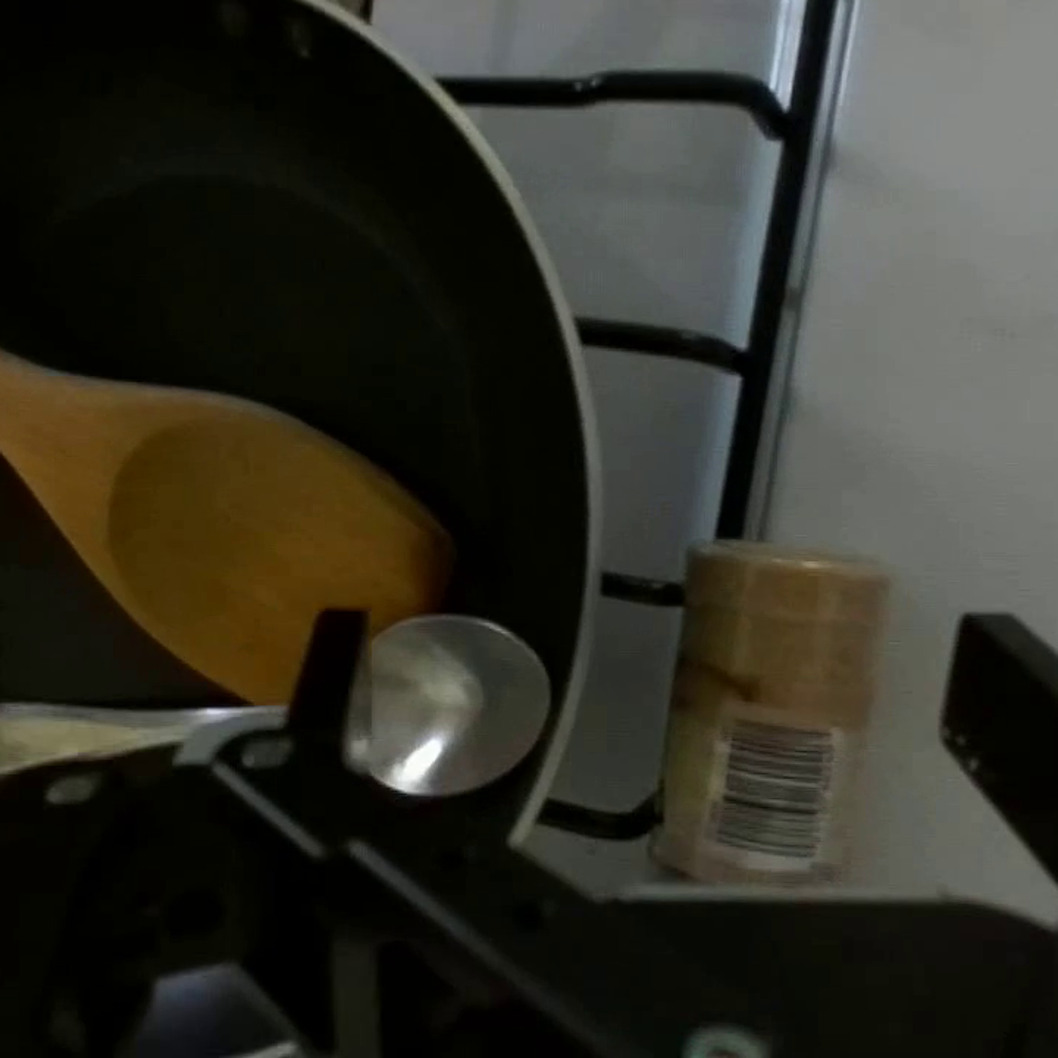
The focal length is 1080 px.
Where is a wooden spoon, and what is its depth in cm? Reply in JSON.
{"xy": [252, 529], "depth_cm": 26.4}
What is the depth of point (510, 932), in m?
0.084
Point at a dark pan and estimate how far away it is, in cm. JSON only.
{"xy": [209, 222], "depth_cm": 29.2}
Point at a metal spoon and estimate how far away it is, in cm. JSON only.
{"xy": [456, 698], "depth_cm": 24.4}
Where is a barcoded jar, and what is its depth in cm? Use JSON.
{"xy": [779, 704], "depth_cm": 23.5}
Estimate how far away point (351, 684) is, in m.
0.136
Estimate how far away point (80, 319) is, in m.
0.311
